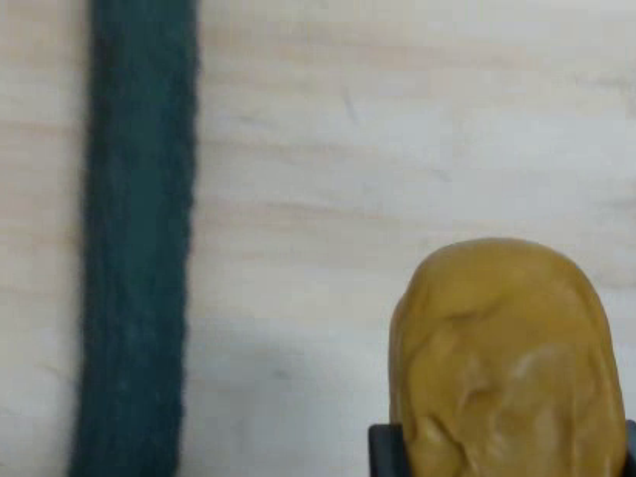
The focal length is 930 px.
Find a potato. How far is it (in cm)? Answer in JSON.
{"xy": [511, 431], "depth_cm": 17.5}
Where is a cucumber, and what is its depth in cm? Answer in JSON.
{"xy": [130, 352], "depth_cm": 30.7}
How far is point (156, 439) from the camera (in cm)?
31.0
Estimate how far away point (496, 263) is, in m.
0.190
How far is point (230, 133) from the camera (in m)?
0.361
